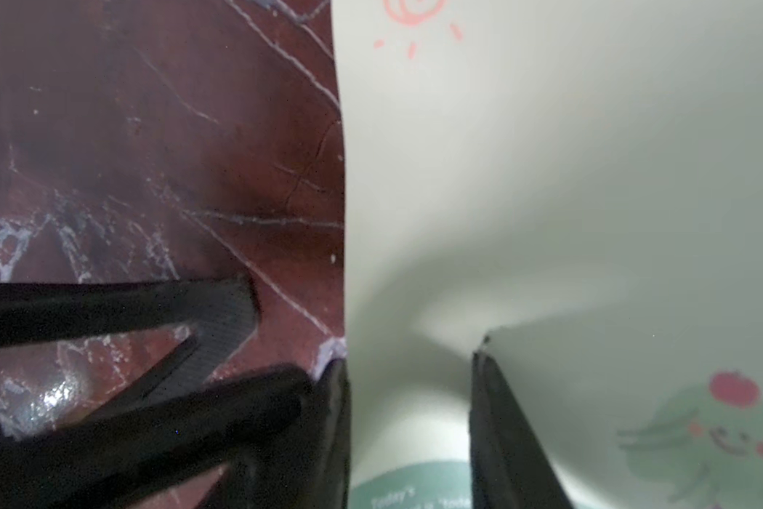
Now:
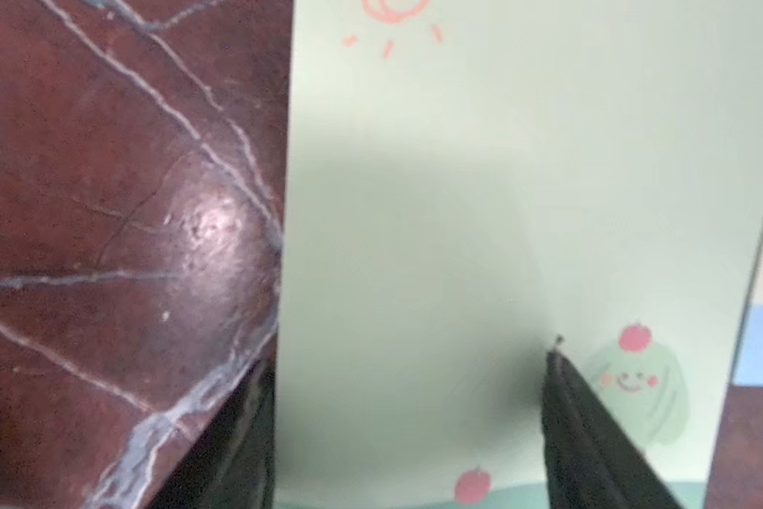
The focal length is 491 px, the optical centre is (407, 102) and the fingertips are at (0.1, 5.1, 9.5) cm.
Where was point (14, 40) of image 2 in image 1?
[222, 40]
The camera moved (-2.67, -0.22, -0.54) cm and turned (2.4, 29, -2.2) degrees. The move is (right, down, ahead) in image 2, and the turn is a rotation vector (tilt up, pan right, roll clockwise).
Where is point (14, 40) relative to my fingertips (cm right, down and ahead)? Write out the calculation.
Match in image 1: (222, 40)
Lens distortion: small
Corrected for the turn = (222, 40) rotated by (-2.4, -29, 2.2) degrees = (-164, 22)
Disparity in x = -164 - 14 = -178 px
Pixels from centre = -164 - 407 = -571 px
Depth = (focal length · move right - pixels from centre · move ahead) / disparity = (491 · (-2.67) - (-571) · (-0.54)) / (-178) = (-1310.97 - 308.34) / (-178) = -1619.31 / (-178) = 9.1 cm
Right of the camera = (x - centre x) · depth / focal length = (14 - 407) · 9.1 / 491 = -7.3 cm
Down from the camera = (y - centre y) · depth / focal length = (40 - 102) · 9.1 / 491 = -1.1 cm
Offset = (right, down, depth) - fingertips = (-7.3, -1.1, 9.1) - (0.1, 5.1, 9.5) = (-7.4, -6.2, -0.4) cm
If I closed now, would that point be between the fingertips? no
